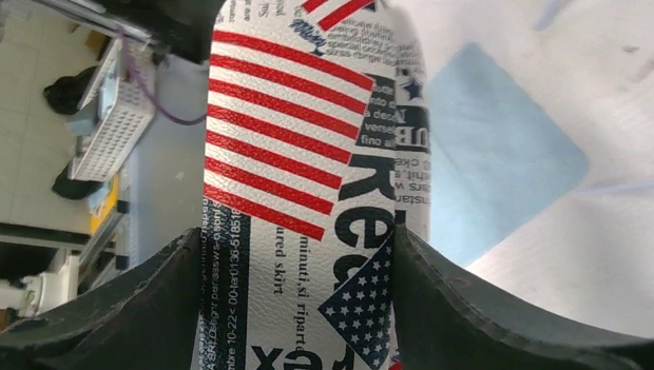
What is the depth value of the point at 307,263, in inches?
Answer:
5.0 inches
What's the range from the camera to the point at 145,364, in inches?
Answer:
3.3 inches
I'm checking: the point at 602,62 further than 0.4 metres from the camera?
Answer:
no
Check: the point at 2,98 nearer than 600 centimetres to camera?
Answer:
yes
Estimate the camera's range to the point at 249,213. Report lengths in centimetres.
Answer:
12.8 centimetres
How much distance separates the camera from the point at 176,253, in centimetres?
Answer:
11.2 centimetres
